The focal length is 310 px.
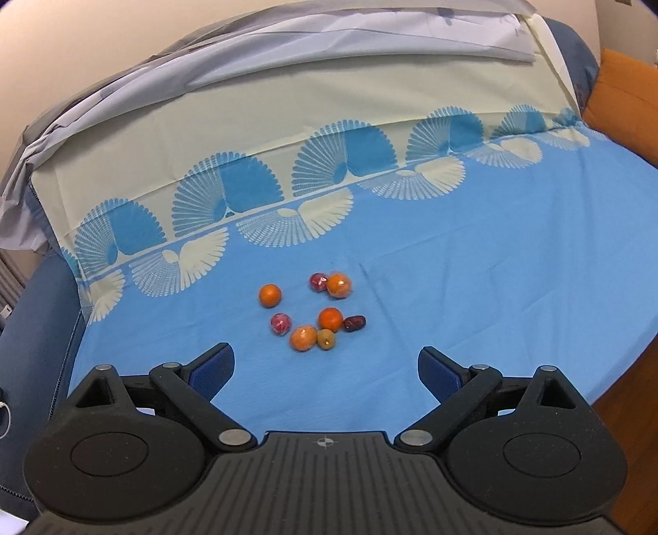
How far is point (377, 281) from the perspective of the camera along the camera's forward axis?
1.633ft

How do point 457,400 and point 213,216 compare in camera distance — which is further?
point 213,216

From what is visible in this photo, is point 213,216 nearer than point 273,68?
No

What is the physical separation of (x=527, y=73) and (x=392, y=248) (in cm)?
79.8

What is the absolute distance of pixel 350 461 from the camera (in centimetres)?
5.1

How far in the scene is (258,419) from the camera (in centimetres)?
36.8

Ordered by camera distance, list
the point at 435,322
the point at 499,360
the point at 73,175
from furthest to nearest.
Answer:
the point at 73,175, the point at 435,322, the point at 499,360

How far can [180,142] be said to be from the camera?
59.2 cm

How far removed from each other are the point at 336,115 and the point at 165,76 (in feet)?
1.331

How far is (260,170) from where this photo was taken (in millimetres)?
675

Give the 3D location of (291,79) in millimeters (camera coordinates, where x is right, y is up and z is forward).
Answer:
(-79, 440, 587)

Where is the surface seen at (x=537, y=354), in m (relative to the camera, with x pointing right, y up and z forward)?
(0.280, -0.105, 0.331)

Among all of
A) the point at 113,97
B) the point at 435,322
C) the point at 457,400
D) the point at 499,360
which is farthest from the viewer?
the point at 113,97

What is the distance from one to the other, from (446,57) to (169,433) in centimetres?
89.6

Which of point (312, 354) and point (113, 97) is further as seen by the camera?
point (113, 97)

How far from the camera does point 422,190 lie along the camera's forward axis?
65.1cm

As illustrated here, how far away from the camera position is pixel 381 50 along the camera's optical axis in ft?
1.889

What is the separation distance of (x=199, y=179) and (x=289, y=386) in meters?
0.507

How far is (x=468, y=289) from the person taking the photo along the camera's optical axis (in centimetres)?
44.1

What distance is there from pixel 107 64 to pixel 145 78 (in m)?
0.231

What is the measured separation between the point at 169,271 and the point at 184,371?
2.096 feet

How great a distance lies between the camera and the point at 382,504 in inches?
1.54

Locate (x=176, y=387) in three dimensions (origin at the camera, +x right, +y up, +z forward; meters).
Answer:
(-0.043, -0.032, 0.076)
